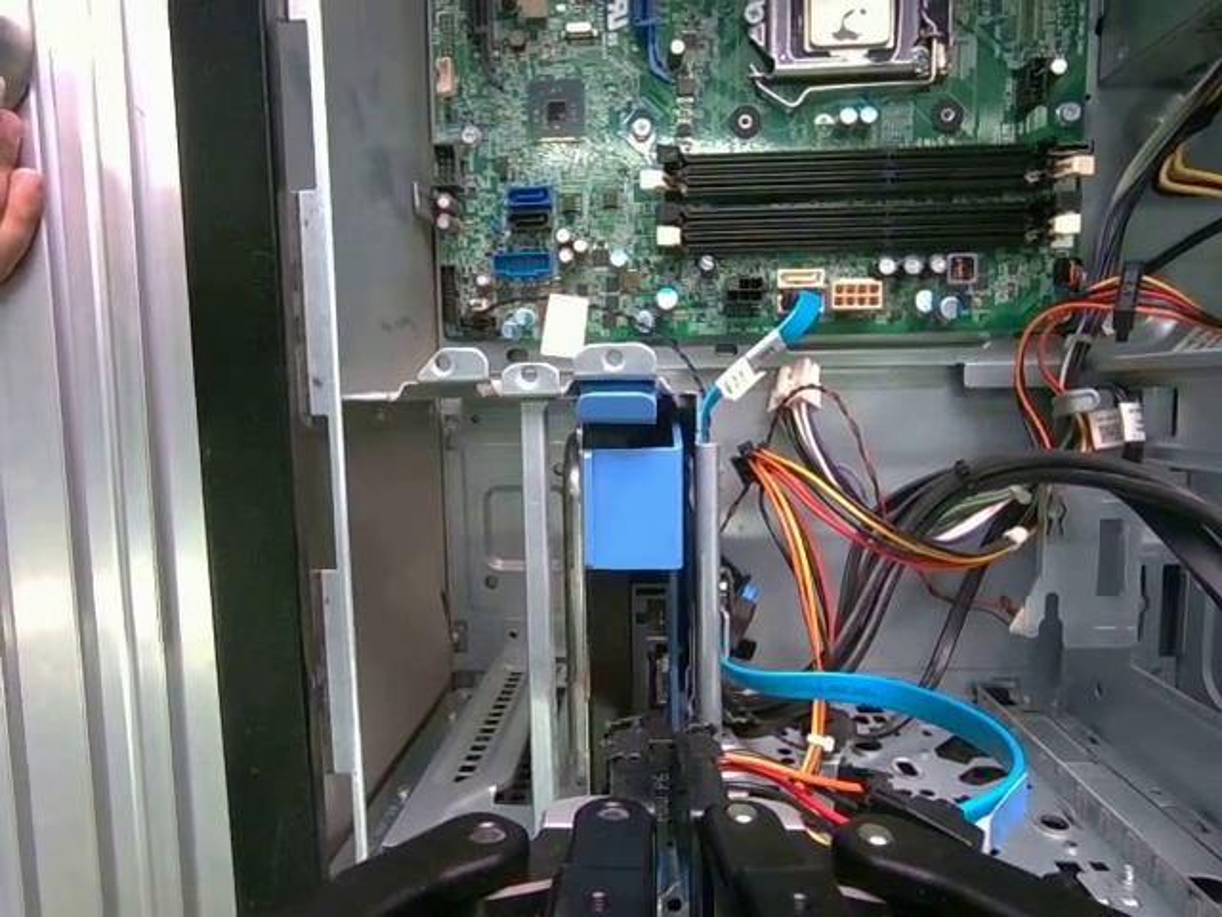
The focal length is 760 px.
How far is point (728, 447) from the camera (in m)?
0.31
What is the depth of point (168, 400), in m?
0.33
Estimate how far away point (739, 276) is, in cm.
28.8
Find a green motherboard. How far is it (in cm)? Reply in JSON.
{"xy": [680, 163], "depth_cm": 28.3}
